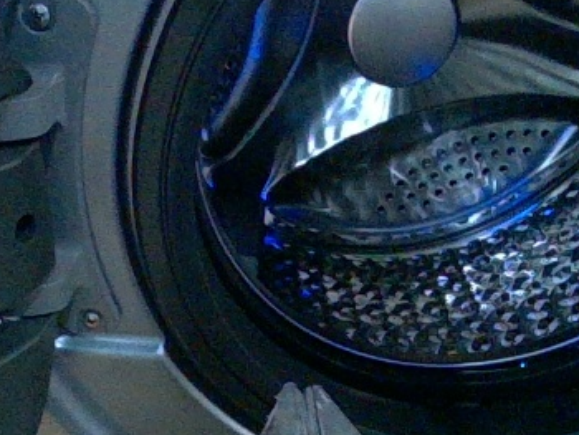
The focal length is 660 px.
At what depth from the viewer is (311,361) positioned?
42.5 cm

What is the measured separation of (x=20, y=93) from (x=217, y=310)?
5.68 inches

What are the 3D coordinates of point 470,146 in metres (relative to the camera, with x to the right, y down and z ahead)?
(0.205, -0.079, 0.788)

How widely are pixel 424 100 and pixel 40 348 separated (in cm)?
56.8

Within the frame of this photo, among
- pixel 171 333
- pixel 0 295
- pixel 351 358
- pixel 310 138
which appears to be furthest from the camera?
pixel 310 138

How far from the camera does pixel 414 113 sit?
766 millimetres

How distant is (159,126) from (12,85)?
0.06 metres

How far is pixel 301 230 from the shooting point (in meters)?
0.81

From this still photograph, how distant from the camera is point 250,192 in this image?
2.581 ft

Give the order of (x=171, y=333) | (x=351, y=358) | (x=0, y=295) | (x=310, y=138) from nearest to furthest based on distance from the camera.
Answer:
(x=0, y=295) → (x=171, y=333) → (x=351, y=358) → (x=310, y=138)

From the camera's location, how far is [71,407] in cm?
34.3

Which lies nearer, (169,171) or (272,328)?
(169,171)

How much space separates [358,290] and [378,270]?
0.04 m

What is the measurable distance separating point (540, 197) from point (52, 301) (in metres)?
0.63

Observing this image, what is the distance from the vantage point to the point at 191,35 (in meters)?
0.26

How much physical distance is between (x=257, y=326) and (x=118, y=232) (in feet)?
0.39

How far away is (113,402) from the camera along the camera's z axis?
1.144 ft

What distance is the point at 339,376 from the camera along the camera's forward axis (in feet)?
1.42

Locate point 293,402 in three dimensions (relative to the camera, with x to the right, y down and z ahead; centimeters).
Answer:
(0.1, 2.6, 9.0)

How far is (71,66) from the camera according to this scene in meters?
0.27

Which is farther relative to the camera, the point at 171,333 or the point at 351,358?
the point at 351,358

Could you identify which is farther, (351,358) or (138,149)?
(351,358)

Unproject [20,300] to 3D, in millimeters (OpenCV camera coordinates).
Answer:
(-113, 35, 267)
